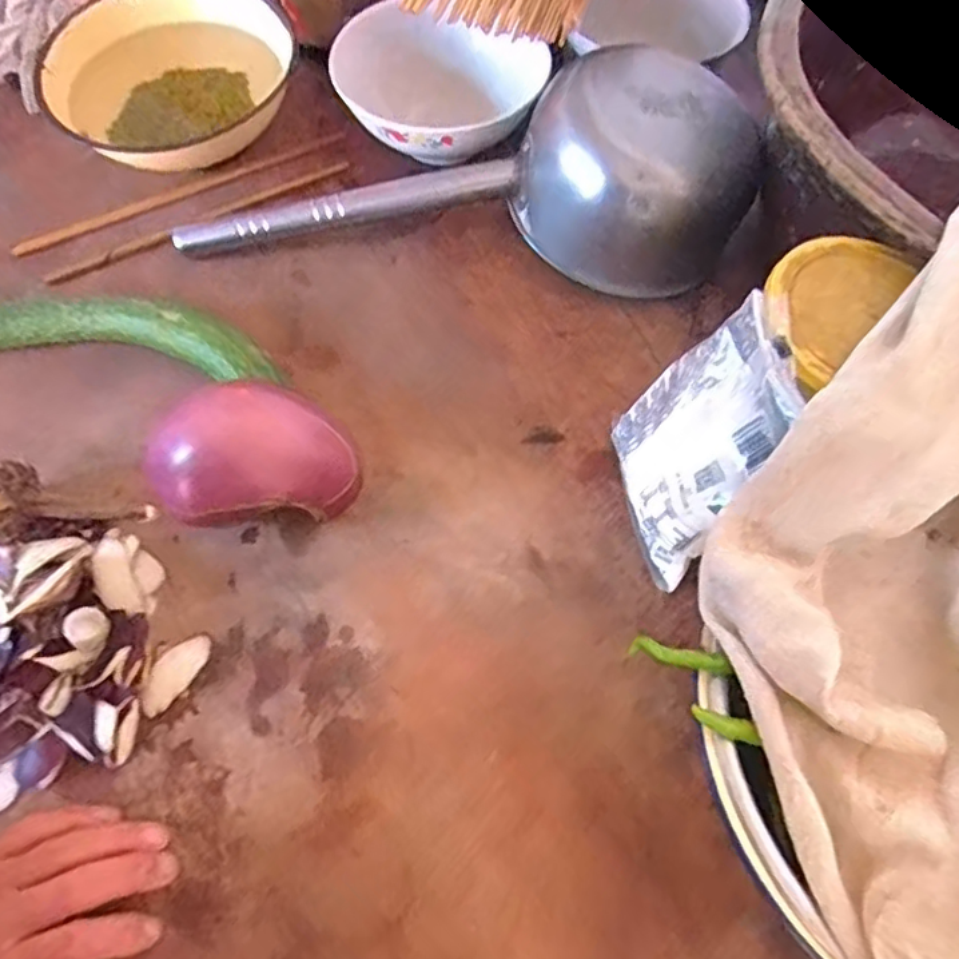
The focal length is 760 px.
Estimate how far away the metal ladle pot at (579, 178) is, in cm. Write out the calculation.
Endpoints: (180, 229), (702, 278)
True span: about 35.8 cm
Apparent span = sqrt((702 - 180)^2 + (278 - 229)^2) = 524 px
Distance from the camera = focal length * true span / apparent span = 760 * 35.8 / 524 = 51.9 cm
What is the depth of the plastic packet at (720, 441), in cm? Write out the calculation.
Endpoints: (758, 290), (667, 592)
True span: about 16.5 cm
Apparent span = sqrt((758 - 667)^2 + (592 - 290)^2) = 315 px
Distance from the camera = focal length * true span / apparent span = 760 * 16.5 / 315 = 39.8 cm
